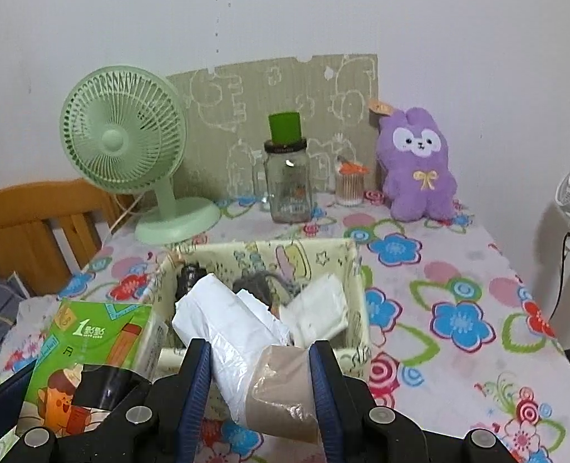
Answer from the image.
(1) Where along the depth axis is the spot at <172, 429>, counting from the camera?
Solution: About 2.6 inches.
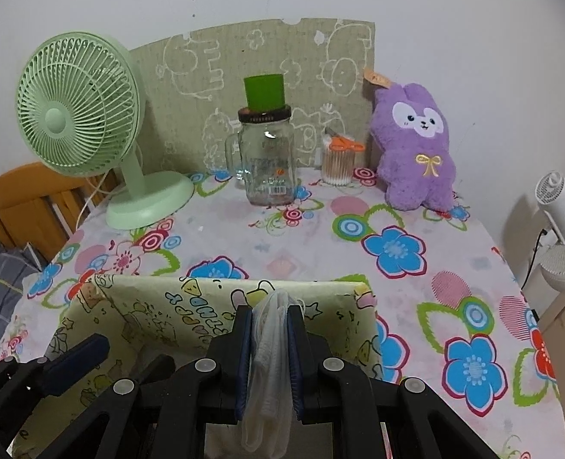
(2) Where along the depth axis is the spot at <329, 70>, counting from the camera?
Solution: About 15.3 inches.
